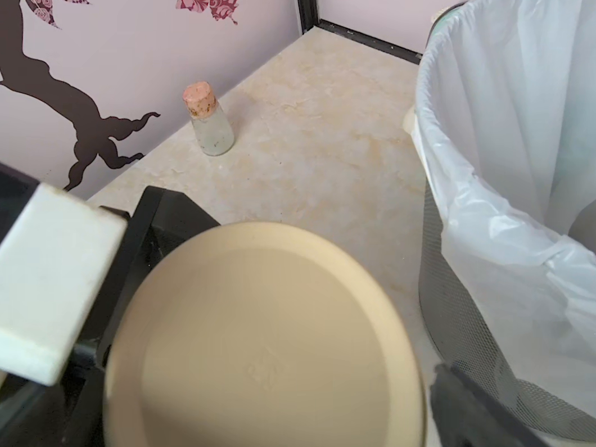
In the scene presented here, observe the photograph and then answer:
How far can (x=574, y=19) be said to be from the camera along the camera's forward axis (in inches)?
11.64

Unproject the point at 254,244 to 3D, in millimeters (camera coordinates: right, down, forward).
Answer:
(-14, 5, 117)

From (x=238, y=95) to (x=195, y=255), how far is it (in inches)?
25.72

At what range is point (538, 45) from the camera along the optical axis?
1.001 ft

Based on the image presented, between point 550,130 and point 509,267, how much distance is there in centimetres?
22.3

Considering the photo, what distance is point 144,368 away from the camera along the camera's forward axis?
0.321 ft

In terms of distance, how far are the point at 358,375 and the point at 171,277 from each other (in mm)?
57

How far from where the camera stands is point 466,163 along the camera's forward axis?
19.9cm

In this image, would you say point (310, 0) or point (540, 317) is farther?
point (310, 0)

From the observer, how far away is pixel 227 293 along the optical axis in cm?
11.0

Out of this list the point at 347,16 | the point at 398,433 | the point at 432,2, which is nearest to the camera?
the point at 398,433

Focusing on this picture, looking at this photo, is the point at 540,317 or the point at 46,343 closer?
the point at 46,343

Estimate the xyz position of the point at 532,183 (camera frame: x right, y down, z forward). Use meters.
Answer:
(0.207, -0.037, 0.372)

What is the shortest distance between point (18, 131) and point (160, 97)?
248 mm

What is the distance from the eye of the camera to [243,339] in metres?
0.11

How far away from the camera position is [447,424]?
3.99 inches

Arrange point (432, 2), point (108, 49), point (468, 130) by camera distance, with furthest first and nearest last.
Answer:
point (432, 2) > point (108, 49) > point (468, 130)

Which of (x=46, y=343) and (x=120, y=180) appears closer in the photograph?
(x=46, y=343)

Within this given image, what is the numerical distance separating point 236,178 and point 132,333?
514mm

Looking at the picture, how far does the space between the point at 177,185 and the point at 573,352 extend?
0.54 meters

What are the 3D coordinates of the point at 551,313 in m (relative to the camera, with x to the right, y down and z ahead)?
(0.109, 0.035, 0.190)

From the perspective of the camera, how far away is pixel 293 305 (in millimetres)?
113

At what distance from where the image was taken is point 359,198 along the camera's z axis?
0.55m
